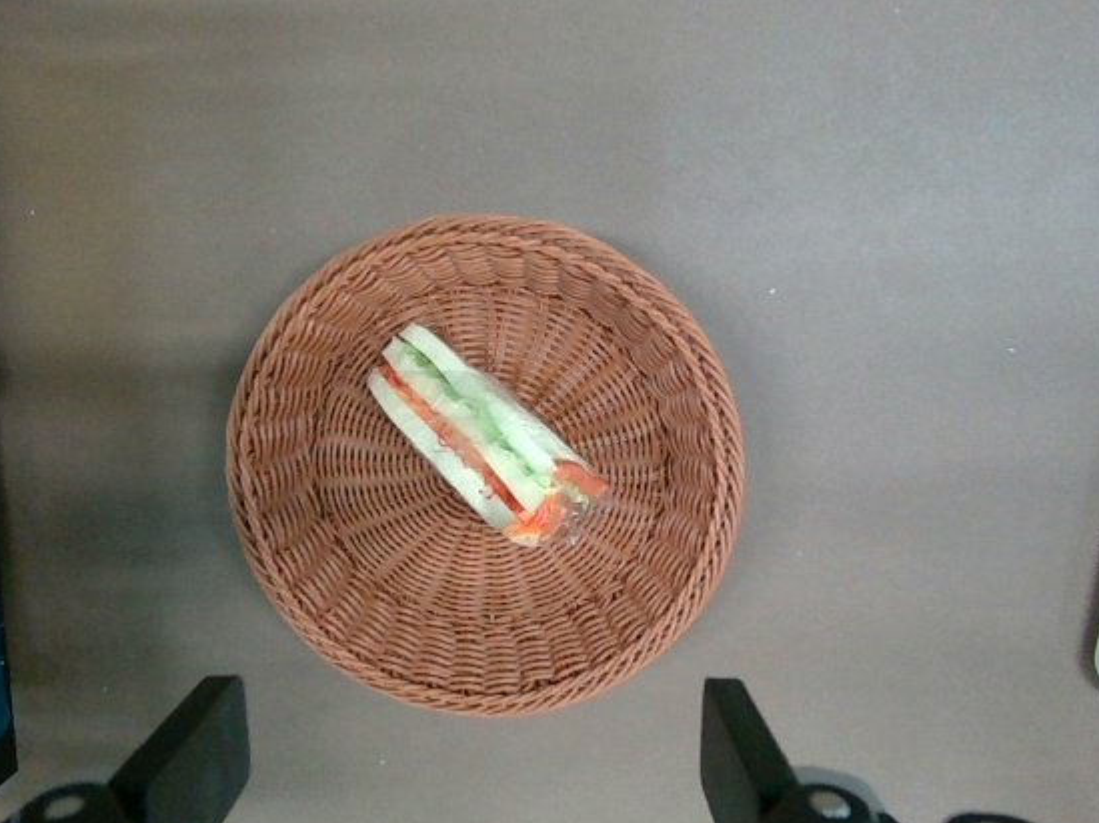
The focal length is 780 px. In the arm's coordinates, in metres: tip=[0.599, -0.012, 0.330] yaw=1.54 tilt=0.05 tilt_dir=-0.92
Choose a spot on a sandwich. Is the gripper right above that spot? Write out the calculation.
Sandwich: pixel (483, 437)
Where the gripper would land: (525, 467)
Gap right in the picture ~ -0.021 m
Gap up in the picture ~ 0.010 m
Picture right, in the arm's axes = (cos(yaw), sin(yaw)) = (cos(1.54), sin(1.54)) = (0.031, 1.000)
Picture up, in the arm's axes = (-sin(yaw), cos(yaw)) = (-1.000, 0.031)
Move = gap right * picture right + gap up * picture up = -0.021 * (0.031, 1.000) + 0.010 * (-1.000, 0.031) = (-0.011, -0.021) m
Target = tip + move = (0.599, -0.012) + (-0.011, -0.021) = (0.588, -0.033) m
Distance to move = sqrt((-0.011)**2 + (-0.021)**2) = 0.024 m
Lined up (within 0.02 m)? 0.024 >= 0.02, so no
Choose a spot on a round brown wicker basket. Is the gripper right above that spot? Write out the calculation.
Round brown wicker basket: pixel (293, 531)
Where the gripper would land: (525, 467)
Gap right in the picture ~ -0.145 m
Gap up in the picture ~ -0.061 m
Picture right, in the arm's axes = (cos(yaw), sin(yaw)) = (cos(1.54), sin(1.54)) = (0.031, 1.000)
Picture up, in the arm's axes = (-sin(yaw), cos(yaw)) = (-1.000, 0.031)
Move = gap right * picture right + gap up * picture up = -0.145 * (0.031, 1.000) + (-0.061) * (-1.000, 0.031) = (0.057, -0.147) m
Target = tip + move = (0.599, -0.012) + (0.057, -0.147) = (0.656, -0.159) m
Distance to move = sqrt(0.057**2 + (-0.147)**2) = 0.158 m
Lined up (within 0.02 m)? 0.158 >= 0.02, so no
